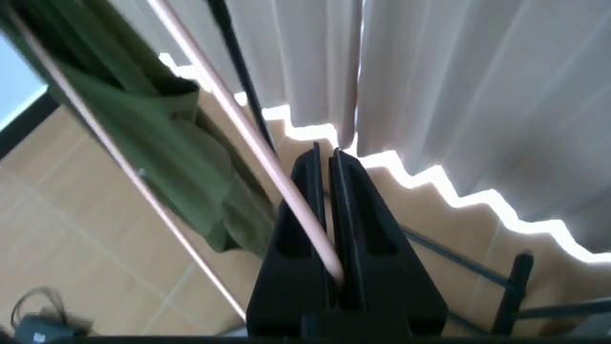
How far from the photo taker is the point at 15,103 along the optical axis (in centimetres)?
134.5

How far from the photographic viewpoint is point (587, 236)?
0.90m

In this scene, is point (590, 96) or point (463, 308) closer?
point (590, 96)

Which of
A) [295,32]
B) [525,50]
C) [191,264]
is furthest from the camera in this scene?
[191,264]

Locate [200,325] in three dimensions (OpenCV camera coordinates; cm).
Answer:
(-32.4, 48.0, 97.9)

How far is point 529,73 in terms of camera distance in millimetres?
607

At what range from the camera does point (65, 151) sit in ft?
4.34

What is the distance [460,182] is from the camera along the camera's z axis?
3.323 feet

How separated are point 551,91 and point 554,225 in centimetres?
52.7

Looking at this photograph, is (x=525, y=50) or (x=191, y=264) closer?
(x=525, y=50)

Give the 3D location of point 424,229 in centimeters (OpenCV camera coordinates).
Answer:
(38.1, 17.9, 98.4)

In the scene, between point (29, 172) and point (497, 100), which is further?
point (29, 172)

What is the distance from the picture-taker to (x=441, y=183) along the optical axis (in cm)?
103.8

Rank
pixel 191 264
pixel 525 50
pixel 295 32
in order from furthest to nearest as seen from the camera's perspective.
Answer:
pixel 191 264 → pixel 295 32 → pixel 525 50

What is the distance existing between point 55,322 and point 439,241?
4.235 feet

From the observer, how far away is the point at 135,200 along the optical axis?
1.19 m

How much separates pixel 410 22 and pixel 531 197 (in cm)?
69.4

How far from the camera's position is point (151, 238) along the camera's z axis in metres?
1.12

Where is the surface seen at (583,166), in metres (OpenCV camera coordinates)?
(0.686, -0.016, 0.757)

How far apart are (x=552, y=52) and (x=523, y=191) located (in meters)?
0.51

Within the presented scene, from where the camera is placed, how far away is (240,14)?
2.527ft

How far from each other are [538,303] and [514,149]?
1.465 ft

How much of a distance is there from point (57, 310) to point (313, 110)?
110.8 cm
